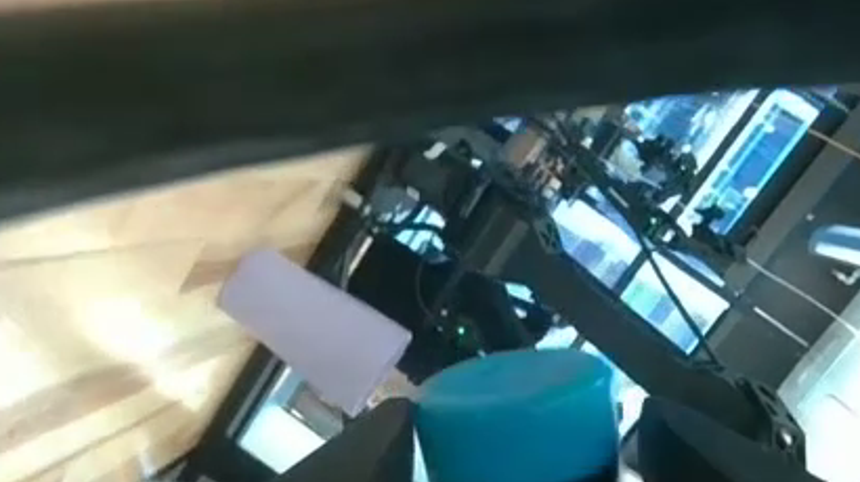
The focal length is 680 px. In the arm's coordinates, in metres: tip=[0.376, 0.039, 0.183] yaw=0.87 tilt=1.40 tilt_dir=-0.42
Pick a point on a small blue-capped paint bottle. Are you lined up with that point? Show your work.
Small blue-capped paint bottle: at (514, 418)
Spot straight below the gripper: (489, 383)
Gap right in the picture: about -0.001 m
Gap up in the picture: about 0.016 m (measured parallel to the ground, though from here the point appears below the landing spot)
Picture right, in the arm's axes = (cos(yaw), sin(yaw)) = (cos(0.87), sin(0.87)) = (0.645, 0.764)
Picture up, in the arm's axes = (-sin(yaw), cos(yaw)) = (-0.764, 0.645)
Move = gap right * picture right + gap up * picture up = -0.001 * (0.645, 0.764) + 0.016 * (-0.764, 0.645) = (-0.013, 0.010) m
New position = tip + move = (0.376, 0.039) + (-0.013, 0.010) = (0.363, 0.049) m
Length of the move = sqrt((-0.013)^2 + 0.010^2) = 0.016 m
Lined up (within 0.02 m)? 0.016 < 0.02, so yes
